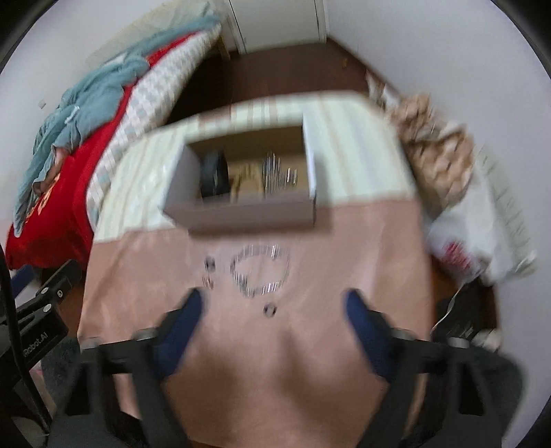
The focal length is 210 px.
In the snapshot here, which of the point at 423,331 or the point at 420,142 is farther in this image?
the point at 420,142

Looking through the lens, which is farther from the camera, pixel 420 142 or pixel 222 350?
pixel 420 142

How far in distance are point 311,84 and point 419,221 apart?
51.27 inches

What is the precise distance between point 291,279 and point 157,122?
2.078 feet

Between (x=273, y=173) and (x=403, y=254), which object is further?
(x=273, y=173)

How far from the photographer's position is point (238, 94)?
121.0 cm

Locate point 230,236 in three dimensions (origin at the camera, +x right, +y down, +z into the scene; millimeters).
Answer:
(-59, 4, 279)

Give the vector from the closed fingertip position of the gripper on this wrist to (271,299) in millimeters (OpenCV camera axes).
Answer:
(-5, 40, 110)

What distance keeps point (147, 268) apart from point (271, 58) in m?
1.99

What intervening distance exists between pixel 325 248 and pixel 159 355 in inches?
8.56

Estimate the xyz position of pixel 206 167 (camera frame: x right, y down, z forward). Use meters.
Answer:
(-0.090, -0.089, 0.265)

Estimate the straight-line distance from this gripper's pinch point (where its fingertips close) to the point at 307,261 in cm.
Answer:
12.6

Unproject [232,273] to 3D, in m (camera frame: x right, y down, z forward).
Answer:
(-0.052, 0.050, 0.259)

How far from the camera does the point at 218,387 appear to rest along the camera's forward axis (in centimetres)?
20.4

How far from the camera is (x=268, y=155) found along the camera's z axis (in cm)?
31.0

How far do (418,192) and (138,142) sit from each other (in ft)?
2.83

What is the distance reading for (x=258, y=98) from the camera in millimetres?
1143

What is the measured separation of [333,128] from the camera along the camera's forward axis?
0.32 m

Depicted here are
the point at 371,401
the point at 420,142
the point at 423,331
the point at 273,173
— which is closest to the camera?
the point at 371,401

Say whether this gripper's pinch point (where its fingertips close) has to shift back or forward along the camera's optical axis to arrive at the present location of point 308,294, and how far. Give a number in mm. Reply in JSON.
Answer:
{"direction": "forward", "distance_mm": 105}

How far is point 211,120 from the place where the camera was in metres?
0.39

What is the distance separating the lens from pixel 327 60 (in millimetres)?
1268

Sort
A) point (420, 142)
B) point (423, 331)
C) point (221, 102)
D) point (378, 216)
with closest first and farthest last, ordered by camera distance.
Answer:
1. point (423, 331)
2. point (378, 216)
3. point (420, 142)
4. point (221, 102)

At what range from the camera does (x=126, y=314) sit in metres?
0.26

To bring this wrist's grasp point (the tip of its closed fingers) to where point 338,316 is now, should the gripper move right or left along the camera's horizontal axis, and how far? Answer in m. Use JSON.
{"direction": "right", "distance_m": 0.071}

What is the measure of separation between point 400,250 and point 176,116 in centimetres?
159.0

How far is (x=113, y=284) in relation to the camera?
28.3 cm
